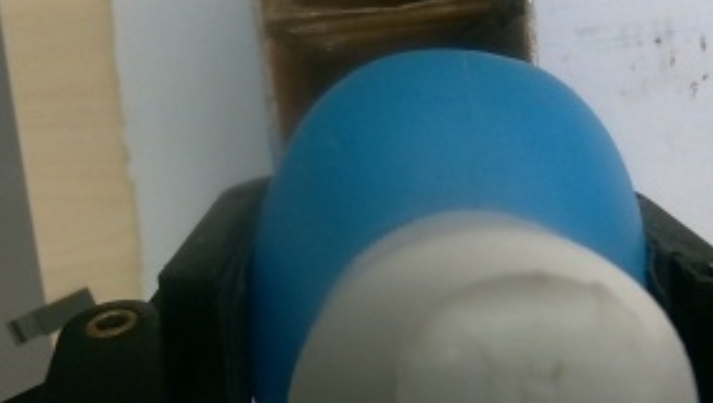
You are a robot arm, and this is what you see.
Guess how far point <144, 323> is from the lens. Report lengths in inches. Approximately 2.8in.
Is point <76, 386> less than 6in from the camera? Yes.
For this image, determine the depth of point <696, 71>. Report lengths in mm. Approximately 367mm.
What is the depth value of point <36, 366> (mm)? Approximately 1099mm.
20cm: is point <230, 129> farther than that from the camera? Yes.
